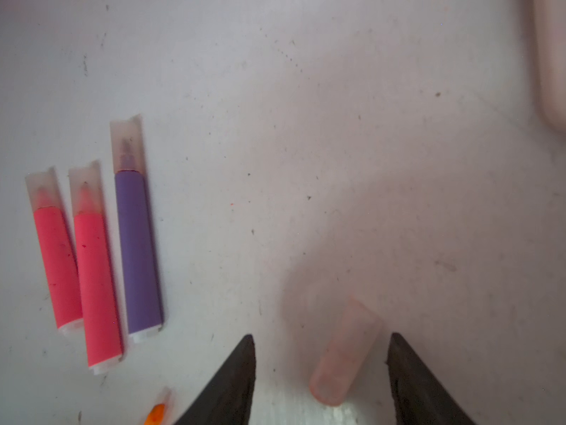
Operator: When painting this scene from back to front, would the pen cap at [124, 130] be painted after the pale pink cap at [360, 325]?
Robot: no
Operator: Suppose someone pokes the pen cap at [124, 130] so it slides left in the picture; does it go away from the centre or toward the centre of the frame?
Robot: away from the centre
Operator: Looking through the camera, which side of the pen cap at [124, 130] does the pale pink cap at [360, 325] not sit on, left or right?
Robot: left
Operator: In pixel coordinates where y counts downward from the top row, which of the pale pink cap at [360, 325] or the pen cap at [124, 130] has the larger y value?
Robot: the pale pink cap
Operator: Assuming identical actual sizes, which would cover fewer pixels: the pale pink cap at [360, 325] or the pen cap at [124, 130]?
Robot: the pen cap
